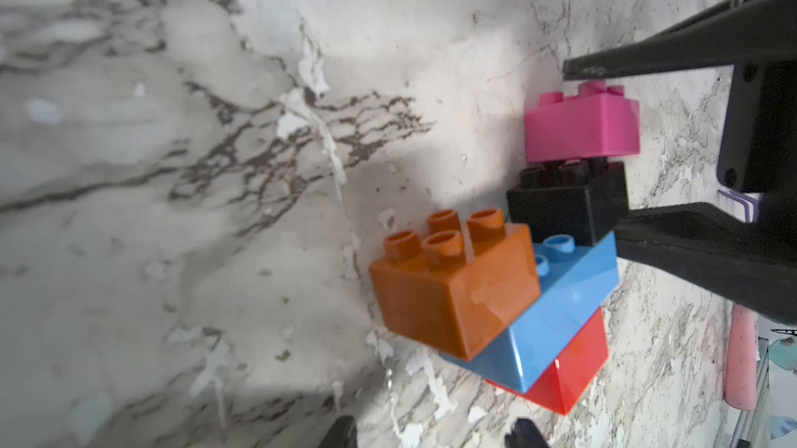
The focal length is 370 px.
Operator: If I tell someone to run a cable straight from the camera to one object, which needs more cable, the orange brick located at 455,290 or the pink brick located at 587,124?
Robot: the pink brick
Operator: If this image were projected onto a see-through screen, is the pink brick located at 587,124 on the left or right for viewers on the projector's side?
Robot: right
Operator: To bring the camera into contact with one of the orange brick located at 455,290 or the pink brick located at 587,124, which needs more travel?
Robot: the pink brick
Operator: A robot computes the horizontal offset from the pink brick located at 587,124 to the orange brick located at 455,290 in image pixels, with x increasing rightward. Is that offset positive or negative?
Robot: negative
